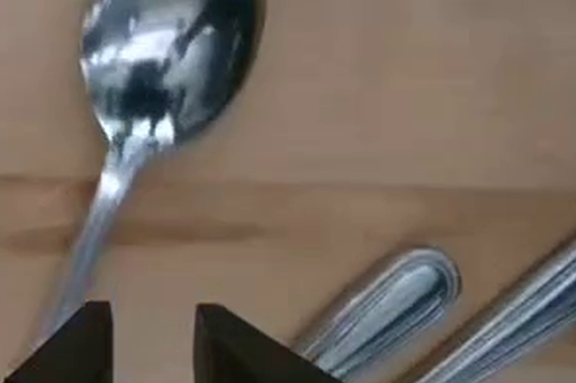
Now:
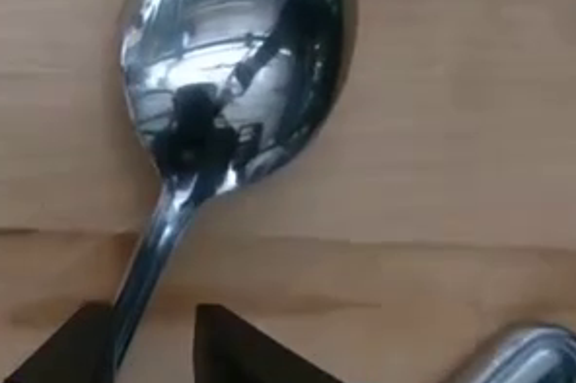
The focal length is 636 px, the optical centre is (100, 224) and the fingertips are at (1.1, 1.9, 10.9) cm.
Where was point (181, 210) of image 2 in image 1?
[127, 161]
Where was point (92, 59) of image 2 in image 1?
[59, 42]
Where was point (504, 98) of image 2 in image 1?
[396, 66]
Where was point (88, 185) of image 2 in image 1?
[58, 141]
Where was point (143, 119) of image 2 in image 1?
[97, 90]
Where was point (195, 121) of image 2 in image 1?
[139, 89]
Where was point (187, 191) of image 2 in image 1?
[135, 145]
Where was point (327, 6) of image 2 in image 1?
out of view
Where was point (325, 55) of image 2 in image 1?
[241, 33]
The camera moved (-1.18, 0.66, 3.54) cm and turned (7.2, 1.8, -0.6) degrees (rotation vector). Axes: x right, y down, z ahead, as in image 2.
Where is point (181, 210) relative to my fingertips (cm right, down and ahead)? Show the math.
In image 1: (127, 161)
Lens distortion: small
Corrected for the turn = (127, 161) rotated by (-7.2, -1.8, 0.6) degrees = (107, 241)
Disparity in x = 107 − 181 = -74 px
Pixels from centre = 107 − 100 = 7 px
Depth = (focal length × move right − pixels from centre × move ahead) ÷ disparity = (636 × (-1.18) − 7 × 3.54) ÷ (-74) = (-750.48 − 24.78) ÷ (-74) = -775.26 ÷ (-74) = 10.5 cm
Right of the camera = (x − centre x) × depth ÷ focal length = (181 − 100) × 10.5 ÷ 636 = 1.3 cm
Down from the camera = (y − centre y) × depth ÷ focal length = (210 − 224) × 10.5 ÷ 636 = -0.2 cm
Offset = (right, down, depth) − fingertips = (1.3, -0.2, 10.5) − (1.1, 1.9, 10.9) = (0.2, -2.1, -0.4) cm
Is that point where the fingertips would close? no
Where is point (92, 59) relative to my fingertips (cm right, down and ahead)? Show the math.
In image 1: (59, 42)
Lens distortion: small
Corrected for the turn = (59, 42) rotated by (-7.2, -1.8, 0.6) degrees = (42, 125)
Disparity in y = 125 − 59 = 66 px
Pixels from centre = 125 − 224 = -99 px
Depth = (focal length × move down − pixels from centre × move ahead) ÷ disparity = (636 × 0.66 − (-99) × 3.54) ÷ 66 = (419.76 − (-350.46)) ÷ 66 = 770.22 ÷ 66 = 11.7 cm
Right of the camera = (x − centre x) × depth ÷ focal length = (92 − 100) × 11.7 ÷ 636 = -0.1 cm
Down from the camera = (y − centre y) × depth ÷ focal length = (59 − 224) × 11.7 ÷ 636 = -3.0 cm
Offset = (right, down, depth) − fingertips = (-0.1, -3.0, 11.7) − (1.1, 1.9, 10.9) = (-1.2, -4.9, 0.8) cm
Is that point where the fingertips would close? no
